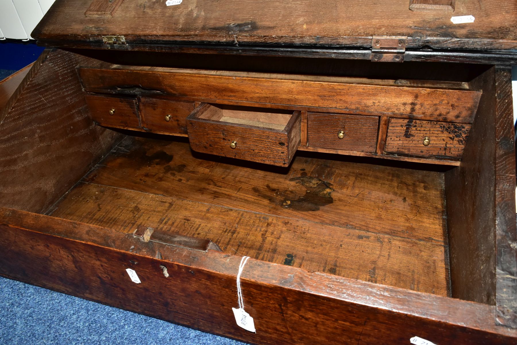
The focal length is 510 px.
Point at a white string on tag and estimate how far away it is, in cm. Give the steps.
Location: (240, 311)
Endpoints: (242, 256), (244, 329)
Size in pixels = √((244 - 242)² + (329 - 256)²) = 73 px
True size ≈ 10.8 cm
Distance from the camera = focal length × true size / size in pixels = 510 × 10.8 / 73 = 75.5 cm
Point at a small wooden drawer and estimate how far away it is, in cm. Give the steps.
Location: (245, 132)
Endpoints: (186, 126), (299, 139)
Size in pixels = √((299 - 186)² + (139 - 126)²) = 114 px
True size ≈ 20.2 cm
Distance from the camera = focal length × true size / size in pixels = 510 × 20.2 / 114 = 90.4 cm
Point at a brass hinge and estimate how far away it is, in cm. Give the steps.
Location: (388, 49)
Endpoints: (372, 49), (405, 47)
Size in pixels = √((405 - 372)² + (49 - 47)²) = 33 px
True size ≈ 5.2 cm
Distance from the camera = focal length × true size / size in pixels = 510 × 5.2 / 33 = 80.4 cm
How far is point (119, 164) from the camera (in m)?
1.128
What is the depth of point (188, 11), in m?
0.900
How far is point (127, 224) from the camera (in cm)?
96.9
